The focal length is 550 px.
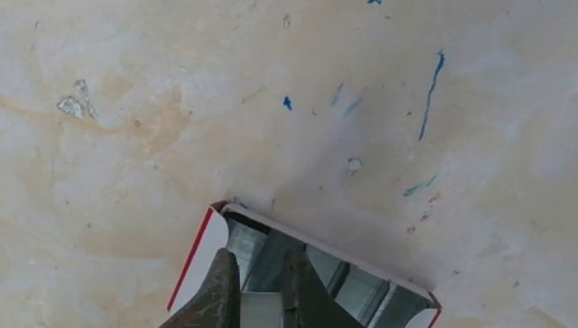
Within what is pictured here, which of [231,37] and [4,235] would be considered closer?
[231,37]

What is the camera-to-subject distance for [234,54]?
15.3 centimetres

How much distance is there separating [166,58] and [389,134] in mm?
66

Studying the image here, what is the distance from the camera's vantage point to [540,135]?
0.494 feet

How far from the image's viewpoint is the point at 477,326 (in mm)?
168

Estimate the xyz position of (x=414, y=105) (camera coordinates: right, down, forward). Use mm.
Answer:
(34, -16, 152)

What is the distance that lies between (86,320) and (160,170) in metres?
0.061

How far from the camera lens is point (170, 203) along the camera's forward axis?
0.167 m

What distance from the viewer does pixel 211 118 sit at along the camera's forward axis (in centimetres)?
15.9

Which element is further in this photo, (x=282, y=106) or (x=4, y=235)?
(x=4, y=235)

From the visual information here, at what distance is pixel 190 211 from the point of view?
0.167m

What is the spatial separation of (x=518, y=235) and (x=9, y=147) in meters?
0.154

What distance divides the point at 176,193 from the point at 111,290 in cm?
4.2

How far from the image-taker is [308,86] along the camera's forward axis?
0.153 m

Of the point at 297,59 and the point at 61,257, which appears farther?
the point at 61,257

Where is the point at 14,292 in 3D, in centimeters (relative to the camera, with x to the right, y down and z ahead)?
(-9.2, 4.3, 18.2)

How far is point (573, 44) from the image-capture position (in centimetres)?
14.3

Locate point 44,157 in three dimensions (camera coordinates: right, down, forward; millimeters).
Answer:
(-75, -2, 167)

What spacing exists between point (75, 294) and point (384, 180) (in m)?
0.107

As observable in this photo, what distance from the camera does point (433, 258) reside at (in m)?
0.164
